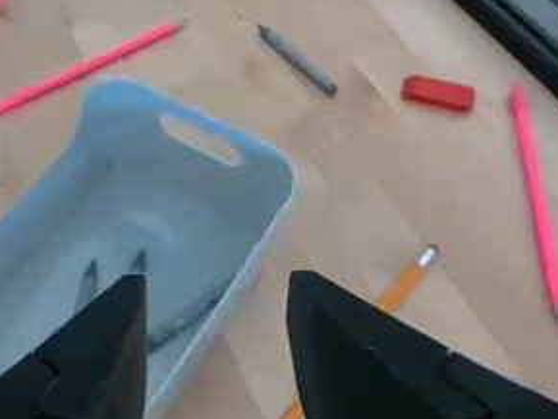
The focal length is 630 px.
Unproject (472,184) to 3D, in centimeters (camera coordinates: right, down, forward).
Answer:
(12.4, -1.7, 44.5)

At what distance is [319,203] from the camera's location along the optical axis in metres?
0.424

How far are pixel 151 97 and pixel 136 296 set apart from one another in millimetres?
276

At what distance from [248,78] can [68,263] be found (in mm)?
201

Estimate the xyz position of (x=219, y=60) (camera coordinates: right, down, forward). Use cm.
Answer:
(-4.8, -11.6, 48.4)

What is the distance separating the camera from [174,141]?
0.372 m

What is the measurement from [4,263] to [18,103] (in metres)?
0.156

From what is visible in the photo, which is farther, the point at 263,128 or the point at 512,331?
the point at 263,128

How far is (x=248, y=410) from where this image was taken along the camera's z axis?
347 mm

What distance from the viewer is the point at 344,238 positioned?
412 millimetres

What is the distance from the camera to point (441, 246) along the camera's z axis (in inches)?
16.43

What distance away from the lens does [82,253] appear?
0.380 metres

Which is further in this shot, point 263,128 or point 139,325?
point 263,128

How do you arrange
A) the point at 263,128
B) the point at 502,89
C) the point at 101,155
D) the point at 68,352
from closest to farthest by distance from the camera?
the point at 68,352 → the point at 101,155 → the point at 263,128 → the point at 502,89

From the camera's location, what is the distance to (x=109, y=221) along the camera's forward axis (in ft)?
1.290

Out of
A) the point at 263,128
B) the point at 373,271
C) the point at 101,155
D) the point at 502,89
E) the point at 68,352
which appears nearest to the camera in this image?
the point at 68,352

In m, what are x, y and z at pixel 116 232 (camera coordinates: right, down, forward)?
(-0.104, 0.015, 0.390)

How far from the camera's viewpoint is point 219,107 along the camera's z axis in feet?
1.510

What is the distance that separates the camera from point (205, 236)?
395 mm

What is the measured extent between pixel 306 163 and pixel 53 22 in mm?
245

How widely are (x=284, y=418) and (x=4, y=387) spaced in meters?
0.301

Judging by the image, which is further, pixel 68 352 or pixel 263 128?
pixel 263 128

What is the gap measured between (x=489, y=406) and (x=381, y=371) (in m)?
0.012
